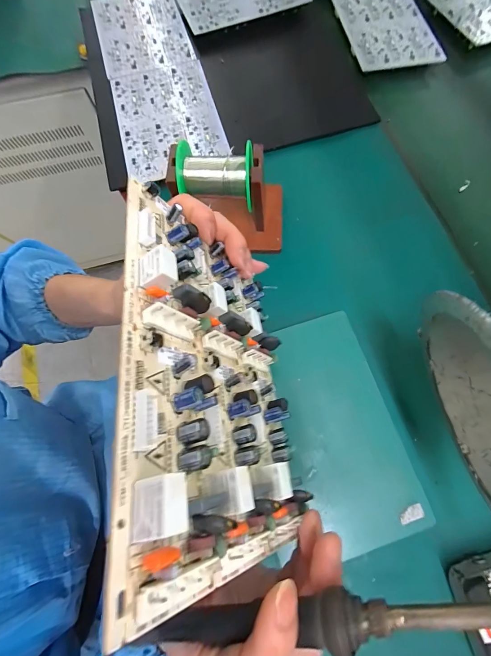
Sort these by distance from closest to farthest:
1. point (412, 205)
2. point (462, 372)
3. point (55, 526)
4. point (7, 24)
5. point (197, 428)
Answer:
point (197, 428) → point (462, 372) → point (55, 526) → point (412, 205) → point (7, 24)

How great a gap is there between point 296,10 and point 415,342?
0.577 meters

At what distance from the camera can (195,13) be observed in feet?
1.610

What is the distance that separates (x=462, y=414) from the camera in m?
0.247

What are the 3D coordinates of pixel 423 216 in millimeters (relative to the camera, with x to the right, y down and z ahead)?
(264, -162, 403)

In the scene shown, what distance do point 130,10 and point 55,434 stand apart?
2.151ft

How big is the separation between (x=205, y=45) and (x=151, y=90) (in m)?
0.155

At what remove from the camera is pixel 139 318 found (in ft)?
0.478

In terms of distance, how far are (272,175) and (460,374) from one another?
0.345 metres

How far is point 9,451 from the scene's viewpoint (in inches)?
10.73

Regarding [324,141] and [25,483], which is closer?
[25,483]

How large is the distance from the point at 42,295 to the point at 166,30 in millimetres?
483

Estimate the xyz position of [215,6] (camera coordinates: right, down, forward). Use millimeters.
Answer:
(-41, -527, 489)

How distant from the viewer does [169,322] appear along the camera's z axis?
157 mm

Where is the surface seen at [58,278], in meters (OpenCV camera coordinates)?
(-0.175, -0.048, 0.310)

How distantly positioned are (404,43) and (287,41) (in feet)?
0.619

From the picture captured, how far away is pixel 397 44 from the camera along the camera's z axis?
1.430 feet

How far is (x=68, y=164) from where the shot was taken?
780mm

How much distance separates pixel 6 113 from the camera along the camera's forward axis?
2.150 ft

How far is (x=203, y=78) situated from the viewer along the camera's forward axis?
44.3cm

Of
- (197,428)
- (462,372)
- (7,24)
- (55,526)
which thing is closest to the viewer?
(197,428)

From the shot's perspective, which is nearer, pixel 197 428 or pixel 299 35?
pixel 197 428

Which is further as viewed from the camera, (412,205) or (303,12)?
(303,12)
